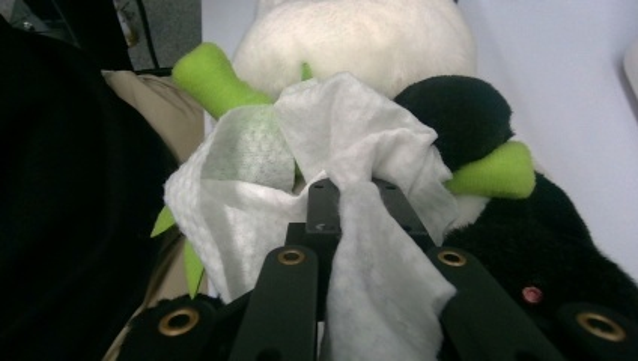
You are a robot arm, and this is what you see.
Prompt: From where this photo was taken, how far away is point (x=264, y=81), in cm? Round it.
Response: about 16 cm

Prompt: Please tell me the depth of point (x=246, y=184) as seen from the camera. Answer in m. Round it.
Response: about 0.12 m

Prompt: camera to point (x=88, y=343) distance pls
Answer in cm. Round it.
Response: about 27 cm

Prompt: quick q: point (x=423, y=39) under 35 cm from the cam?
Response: yes

